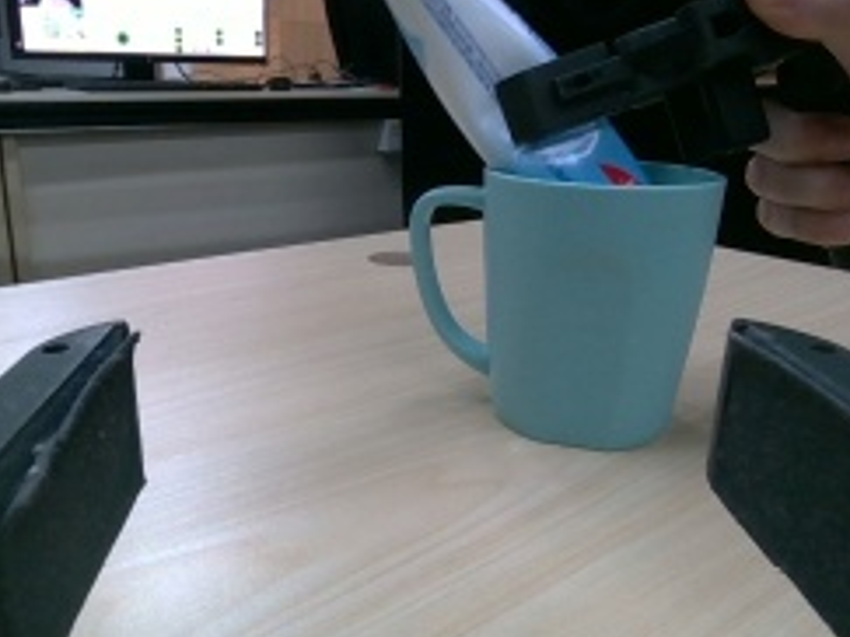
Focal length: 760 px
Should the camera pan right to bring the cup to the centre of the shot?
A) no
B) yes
B
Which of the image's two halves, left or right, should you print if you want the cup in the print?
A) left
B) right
B
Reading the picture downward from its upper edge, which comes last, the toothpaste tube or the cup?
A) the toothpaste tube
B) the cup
B
